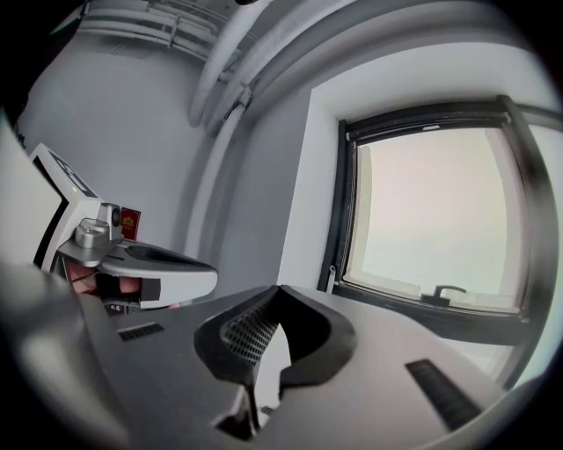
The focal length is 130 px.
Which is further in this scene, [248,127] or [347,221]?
[248,127]

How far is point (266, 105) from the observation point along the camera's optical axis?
831mm

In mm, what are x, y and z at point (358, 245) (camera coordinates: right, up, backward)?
(353, -103, -569)

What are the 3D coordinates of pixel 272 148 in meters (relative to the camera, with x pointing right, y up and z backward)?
(-0.052, 0.370, -0.607)

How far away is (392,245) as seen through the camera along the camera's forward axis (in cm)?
45.6

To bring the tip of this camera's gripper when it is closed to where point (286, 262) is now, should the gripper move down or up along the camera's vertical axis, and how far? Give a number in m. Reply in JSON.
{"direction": "down", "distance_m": 0.070}

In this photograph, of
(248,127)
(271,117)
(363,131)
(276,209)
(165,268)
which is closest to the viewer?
(165,268)

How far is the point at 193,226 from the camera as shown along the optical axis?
2.421ft

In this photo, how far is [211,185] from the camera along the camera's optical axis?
0.788m

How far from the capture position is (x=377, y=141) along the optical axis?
0.549m

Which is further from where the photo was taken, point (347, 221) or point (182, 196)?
point (182, 196)

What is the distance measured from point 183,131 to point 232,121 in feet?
2.146

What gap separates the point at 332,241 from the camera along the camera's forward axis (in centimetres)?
55.3

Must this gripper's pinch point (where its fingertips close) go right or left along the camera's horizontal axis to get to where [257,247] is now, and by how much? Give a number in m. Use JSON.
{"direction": "left", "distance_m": 0.093}

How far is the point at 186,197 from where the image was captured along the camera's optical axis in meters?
1.050

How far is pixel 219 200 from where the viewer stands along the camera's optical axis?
3.548ft

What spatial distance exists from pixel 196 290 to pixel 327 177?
588 mm

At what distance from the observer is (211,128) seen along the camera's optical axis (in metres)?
1.069

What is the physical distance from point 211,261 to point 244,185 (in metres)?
0.688

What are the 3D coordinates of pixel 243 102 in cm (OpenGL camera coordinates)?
(-31.4, 96.4, -81.6)

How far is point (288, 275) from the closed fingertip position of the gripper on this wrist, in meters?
0.340

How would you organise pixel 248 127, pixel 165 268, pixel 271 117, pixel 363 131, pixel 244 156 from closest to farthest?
pixel 165 268 < pixel 363 131 < pixel 271 117 < pixel 244 156 < pixel 248 127

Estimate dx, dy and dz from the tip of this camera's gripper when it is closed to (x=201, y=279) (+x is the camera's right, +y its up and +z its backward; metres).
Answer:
(-0.071, 0.000, -0.004)

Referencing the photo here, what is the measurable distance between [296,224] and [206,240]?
907 mm

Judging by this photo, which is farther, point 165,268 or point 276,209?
point 276,209

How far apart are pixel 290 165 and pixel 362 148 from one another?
19.06 inches

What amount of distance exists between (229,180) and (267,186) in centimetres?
74.9
